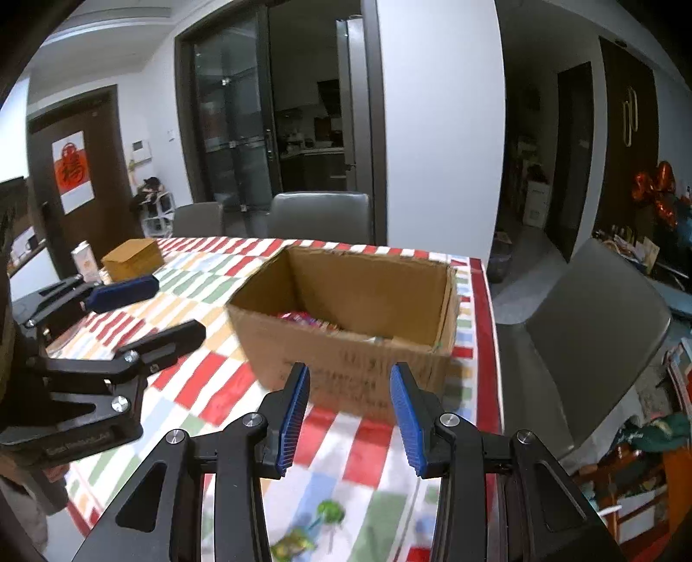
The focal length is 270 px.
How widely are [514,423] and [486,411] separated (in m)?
0.323

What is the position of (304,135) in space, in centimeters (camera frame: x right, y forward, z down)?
(-67.3, 336.9, -240.3)

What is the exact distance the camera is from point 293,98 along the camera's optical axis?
2919 millimetres

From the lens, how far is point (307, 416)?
312mm

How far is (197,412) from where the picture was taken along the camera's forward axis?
0.310 m

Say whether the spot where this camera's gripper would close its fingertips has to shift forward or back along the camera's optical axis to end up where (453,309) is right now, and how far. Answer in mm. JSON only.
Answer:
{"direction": "forward", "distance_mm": 112}

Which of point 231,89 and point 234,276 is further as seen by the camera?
point 231,89

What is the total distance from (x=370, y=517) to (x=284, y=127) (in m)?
4.310

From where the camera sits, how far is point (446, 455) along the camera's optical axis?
0.066 m

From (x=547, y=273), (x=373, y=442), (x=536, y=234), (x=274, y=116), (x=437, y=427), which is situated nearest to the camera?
(x=437, y=427)

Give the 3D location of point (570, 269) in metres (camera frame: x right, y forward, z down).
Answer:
(0.585, 0.525, -0.074)

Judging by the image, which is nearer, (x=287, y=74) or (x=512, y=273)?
(x=512, y=273)

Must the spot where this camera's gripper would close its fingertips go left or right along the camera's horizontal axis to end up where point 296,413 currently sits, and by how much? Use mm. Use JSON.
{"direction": "left", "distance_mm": 21}

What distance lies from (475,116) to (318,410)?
1.327 m

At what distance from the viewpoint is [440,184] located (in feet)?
3.953

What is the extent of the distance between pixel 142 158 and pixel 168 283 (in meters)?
2.034

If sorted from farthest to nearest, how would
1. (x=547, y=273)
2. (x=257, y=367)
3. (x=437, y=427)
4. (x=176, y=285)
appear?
(x=547, y=273)
(x=176, y=285)
(x=257, y=367)
(x=437, y=427)

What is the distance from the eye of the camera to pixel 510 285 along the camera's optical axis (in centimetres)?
175.2

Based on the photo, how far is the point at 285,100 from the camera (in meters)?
2.947

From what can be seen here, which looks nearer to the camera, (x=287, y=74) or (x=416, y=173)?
(x=416, y=173)

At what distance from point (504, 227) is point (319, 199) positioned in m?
2.719

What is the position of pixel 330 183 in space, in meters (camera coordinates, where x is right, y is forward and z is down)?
(-0.265, 3.352, -1.538)

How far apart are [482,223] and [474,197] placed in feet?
0.481

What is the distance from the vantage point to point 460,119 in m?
0.968

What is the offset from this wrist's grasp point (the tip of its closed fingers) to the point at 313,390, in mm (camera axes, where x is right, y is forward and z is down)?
(-43, 166, 71)

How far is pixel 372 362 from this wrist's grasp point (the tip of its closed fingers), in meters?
0.099

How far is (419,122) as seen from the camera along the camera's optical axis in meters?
1.048
